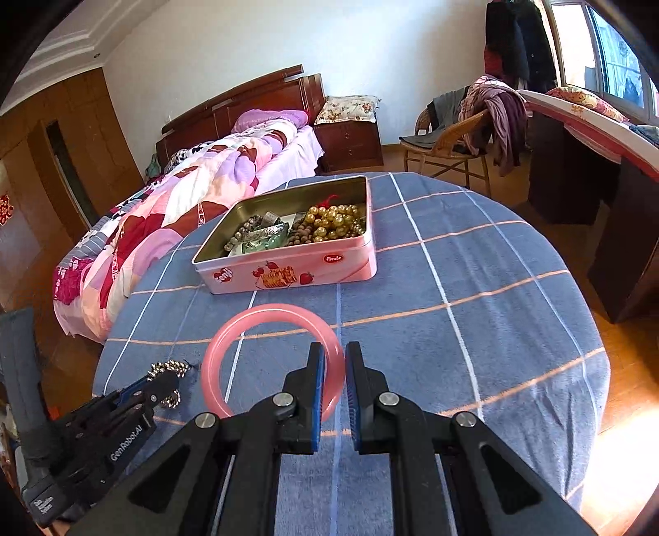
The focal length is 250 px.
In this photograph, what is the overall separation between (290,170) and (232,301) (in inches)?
50.35

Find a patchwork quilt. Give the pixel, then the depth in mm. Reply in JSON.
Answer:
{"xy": [185, 198], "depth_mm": 795}

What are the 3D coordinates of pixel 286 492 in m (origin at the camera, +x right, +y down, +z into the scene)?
(-0.029, 0.130, 0.116)

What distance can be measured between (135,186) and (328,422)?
12.546 ft

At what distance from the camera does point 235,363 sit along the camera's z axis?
20.1 centimetres

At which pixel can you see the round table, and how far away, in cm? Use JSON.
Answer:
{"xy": [494, 288], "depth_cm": 18.5}

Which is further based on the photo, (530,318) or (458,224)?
(458,224)

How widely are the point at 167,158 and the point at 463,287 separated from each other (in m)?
3.177

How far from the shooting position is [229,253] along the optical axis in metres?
0.321

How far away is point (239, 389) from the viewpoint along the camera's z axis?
0.181 meters

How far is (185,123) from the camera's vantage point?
1.975m

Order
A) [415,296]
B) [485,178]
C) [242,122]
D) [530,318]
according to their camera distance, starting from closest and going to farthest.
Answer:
1. [530,318]
2. [415,296]
3. [485,178]
4. [242,122]

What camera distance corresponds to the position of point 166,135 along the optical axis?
2111 millimetres

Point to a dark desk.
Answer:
[577, 165]

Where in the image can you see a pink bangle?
(247, 330)

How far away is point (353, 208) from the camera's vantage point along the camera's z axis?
294 millimetres

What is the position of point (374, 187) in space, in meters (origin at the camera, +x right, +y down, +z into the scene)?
(0.063, -0.145, 0.360)

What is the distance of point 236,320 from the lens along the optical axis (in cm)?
13.8

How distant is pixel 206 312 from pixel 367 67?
2.421m

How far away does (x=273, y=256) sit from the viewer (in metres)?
0.229

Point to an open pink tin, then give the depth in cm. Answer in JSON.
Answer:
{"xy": [288, 272], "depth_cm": 24.1}
